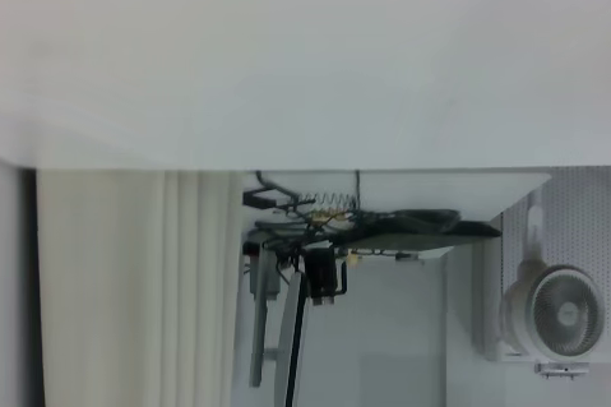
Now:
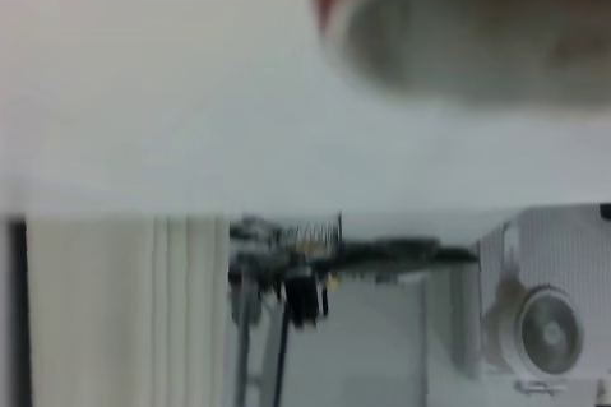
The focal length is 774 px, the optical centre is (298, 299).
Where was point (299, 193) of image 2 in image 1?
[312, 143]
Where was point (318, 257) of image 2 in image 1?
[336, 228]
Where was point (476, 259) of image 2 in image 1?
[498, 236]
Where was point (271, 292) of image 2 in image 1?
[289, 265]
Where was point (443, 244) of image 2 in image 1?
[463, 217]
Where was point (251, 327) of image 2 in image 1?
[269, 299]
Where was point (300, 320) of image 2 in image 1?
[317, 294]
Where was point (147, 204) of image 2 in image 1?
[158, 157]
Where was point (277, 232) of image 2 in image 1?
[294, 201]
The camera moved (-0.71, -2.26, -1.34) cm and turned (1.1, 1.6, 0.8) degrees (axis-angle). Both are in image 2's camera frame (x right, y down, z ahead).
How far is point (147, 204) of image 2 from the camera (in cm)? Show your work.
In image 1: (158, 157)
Lens distortion: small
Without the rotation = (158, 157) rotated by (-1.1, -1.6, -0.8) degrees = (134, 174)
Disparity in y = 174 - 204 = -30 px
Pixels from centre = 174 - 299 = -125 px
Depth = (focal length × move down - pixels from centre × move ahead) / disparity = (774 × (-2.26) - (-125) × (-1.34)) / (-30) = (-1749.24 - 167.5) / (-30) = -1916.74 / (-30) = 63.9 cm
